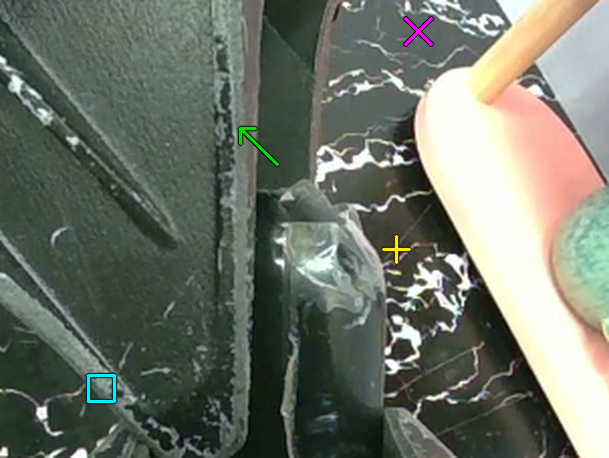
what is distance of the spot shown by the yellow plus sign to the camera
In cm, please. 53 cm
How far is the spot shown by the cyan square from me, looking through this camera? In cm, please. 11 cm
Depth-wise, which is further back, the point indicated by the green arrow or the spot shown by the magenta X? the spot shown by the magenta X
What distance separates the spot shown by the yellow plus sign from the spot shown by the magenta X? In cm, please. 24 cm
